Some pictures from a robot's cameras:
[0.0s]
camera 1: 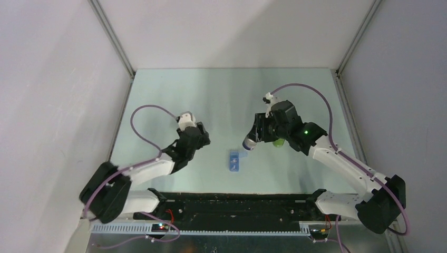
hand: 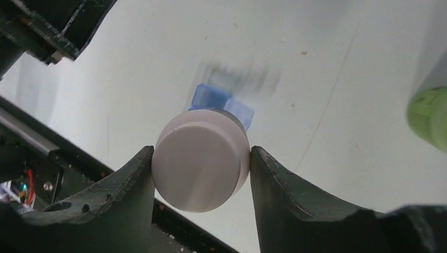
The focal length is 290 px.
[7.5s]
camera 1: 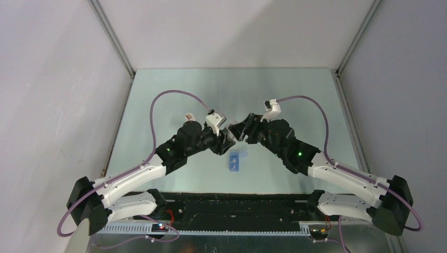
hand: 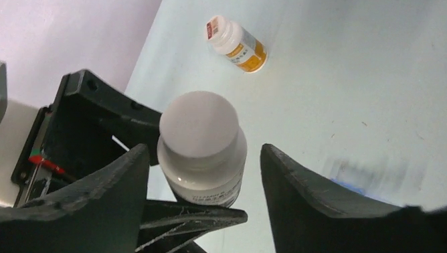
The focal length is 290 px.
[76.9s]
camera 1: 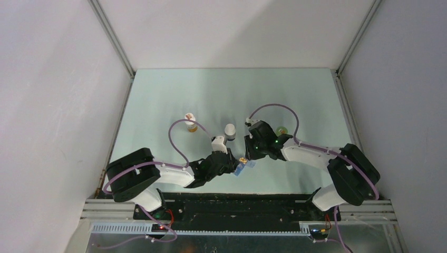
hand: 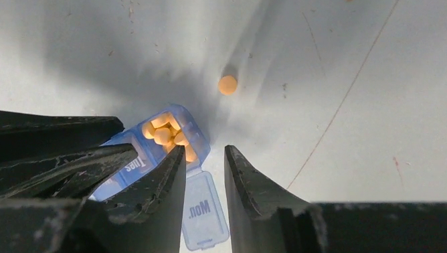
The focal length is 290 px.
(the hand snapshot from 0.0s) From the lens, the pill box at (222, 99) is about 31.3 centimetres away.
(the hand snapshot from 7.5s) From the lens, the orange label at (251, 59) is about 42.8 centimetres away.
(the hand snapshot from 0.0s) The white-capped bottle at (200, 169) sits 12.6 centimetres from the camera.
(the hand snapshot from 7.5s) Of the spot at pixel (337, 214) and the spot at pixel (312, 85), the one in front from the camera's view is the spot at pixel (337, 214).
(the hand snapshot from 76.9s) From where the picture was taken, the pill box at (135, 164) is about 17.7 centimetres away.
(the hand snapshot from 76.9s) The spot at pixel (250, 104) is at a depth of 16.6 centimetres.
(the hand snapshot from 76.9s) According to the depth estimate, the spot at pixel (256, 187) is 9.1 centimetres from the camera.
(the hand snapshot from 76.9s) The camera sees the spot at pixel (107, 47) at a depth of 17.3 centimetres.
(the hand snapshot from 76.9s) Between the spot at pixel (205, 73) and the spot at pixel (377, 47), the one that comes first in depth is the spot at pixel (377, 47).
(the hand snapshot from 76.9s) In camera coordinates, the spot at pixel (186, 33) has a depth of 16.0 centimetres.
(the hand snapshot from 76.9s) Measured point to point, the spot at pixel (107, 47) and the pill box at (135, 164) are 7.4 centimetres apart.
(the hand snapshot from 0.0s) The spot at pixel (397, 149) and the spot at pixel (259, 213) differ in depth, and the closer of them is the spot at pixel (259, 213).
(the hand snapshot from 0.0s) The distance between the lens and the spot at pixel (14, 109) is 47.7 centimetres.
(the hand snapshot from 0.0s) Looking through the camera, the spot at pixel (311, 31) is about 29.0 centimetres away.
